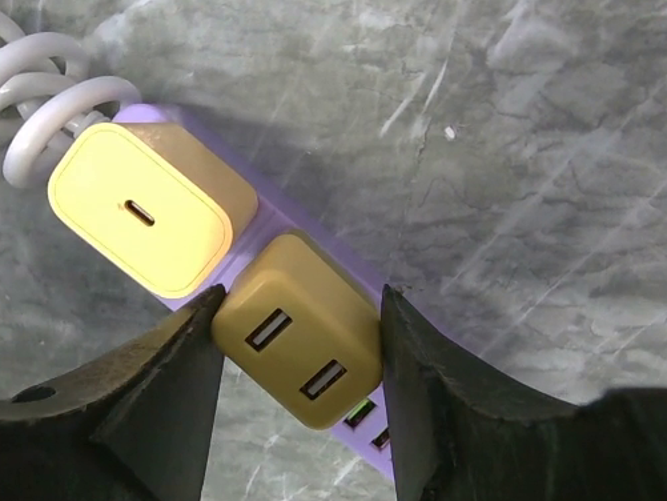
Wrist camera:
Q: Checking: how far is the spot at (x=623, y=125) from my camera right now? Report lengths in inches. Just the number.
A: 6.4
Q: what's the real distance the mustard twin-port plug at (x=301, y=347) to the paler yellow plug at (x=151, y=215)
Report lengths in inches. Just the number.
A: 1.9
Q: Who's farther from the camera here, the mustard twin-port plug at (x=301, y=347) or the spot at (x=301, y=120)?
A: spot at (x=301, y=120)
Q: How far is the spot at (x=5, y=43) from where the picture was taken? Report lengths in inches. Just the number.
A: 6.5
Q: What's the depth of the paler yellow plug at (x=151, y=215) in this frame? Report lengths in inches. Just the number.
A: 4.8
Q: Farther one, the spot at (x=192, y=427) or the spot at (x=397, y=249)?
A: spot at (x=397, y=249)
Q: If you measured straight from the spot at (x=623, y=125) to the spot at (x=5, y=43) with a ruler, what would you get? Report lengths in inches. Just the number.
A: 7.8
